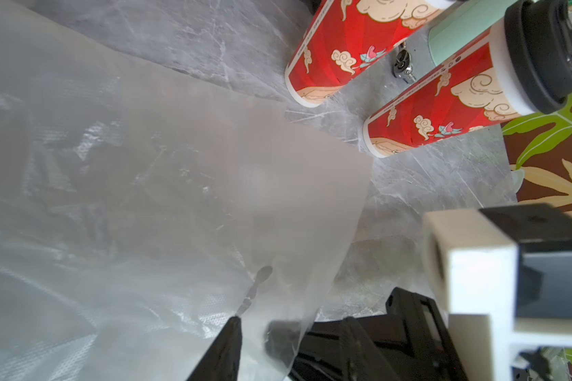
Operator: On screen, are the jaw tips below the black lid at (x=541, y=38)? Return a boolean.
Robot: True
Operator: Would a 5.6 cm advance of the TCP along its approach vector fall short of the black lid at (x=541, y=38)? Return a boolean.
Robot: True
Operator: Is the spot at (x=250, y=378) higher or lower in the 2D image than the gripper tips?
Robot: Lower
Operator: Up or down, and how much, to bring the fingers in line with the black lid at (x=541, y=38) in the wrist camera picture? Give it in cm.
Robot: 11.2 cm up
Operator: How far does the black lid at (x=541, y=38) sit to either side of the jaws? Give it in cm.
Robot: 17.7 cm right
